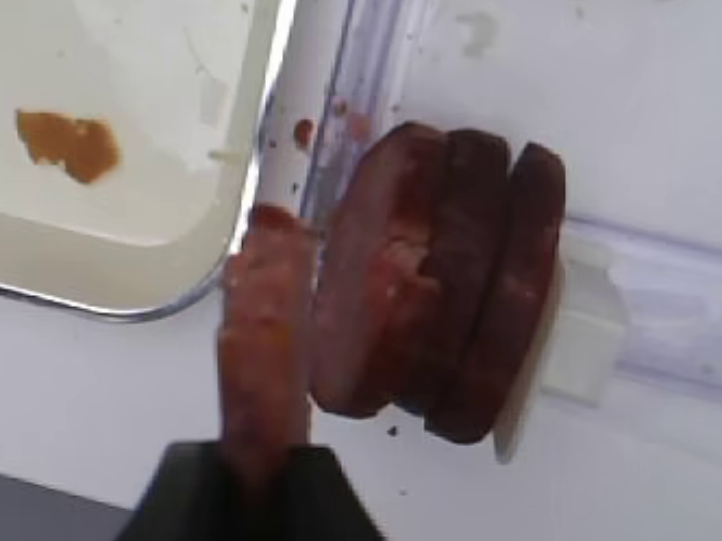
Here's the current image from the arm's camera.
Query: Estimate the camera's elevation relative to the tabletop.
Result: 23.8 cm
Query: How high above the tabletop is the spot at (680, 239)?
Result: 0.0 cm
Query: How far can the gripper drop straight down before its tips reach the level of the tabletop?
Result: 13.3 cm
